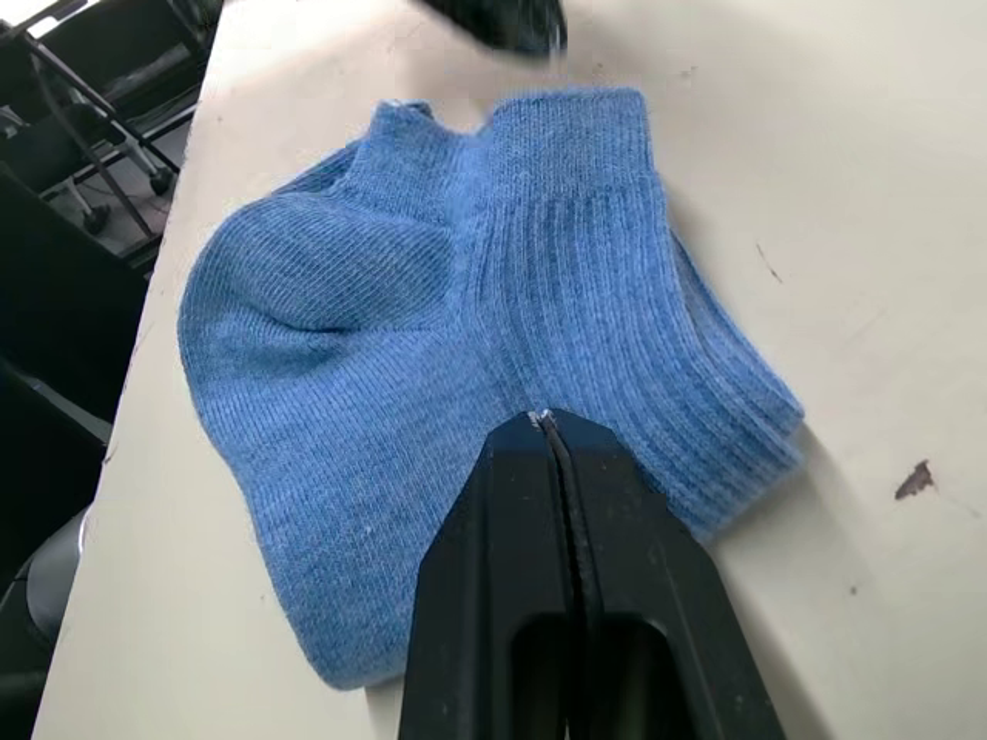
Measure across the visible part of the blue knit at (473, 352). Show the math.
Real span: about 9.6 cm
Edge pixels: (227, 461), (687, 259)
Span in pixels = sqrt((687 - 227)^2 + (461 - 259)^2) = 502 px
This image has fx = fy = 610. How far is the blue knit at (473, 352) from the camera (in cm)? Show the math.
Depth = focal length * real span / span in pixels = 610 * 9.6 / 502 = 11.7 cm
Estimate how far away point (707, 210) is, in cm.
12.9
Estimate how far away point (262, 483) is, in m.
0.104
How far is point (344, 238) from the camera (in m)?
0.123
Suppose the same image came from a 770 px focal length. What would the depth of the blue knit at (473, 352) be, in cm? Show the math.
Depth = focal length * real span / span in pixels = 770 * 9.6 / 502 = 14.7 cm
